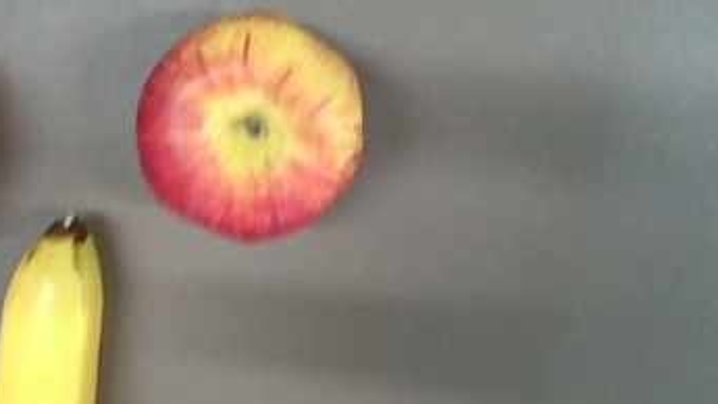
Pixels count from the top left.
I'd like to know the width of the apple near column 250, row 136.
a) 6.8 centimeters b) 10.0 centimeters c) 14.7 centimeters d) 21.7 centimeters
a
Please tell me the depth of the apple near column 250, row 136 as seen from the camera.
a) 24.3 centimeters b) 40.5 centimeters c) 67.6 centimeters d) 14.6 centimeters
a
